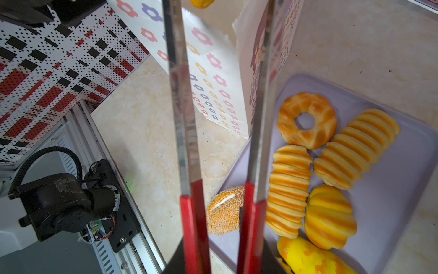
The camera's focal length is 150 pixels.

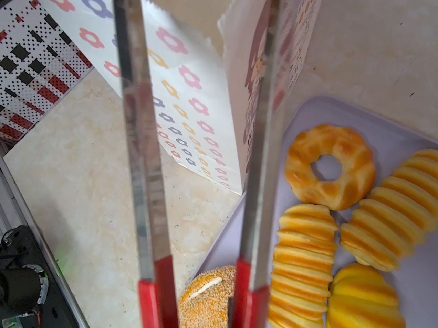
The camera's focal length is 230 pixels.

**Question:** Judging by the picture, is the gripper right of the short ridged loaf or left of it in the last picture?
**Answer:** Left

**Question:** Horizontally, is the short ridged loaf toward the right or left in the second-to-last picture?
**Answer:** Right

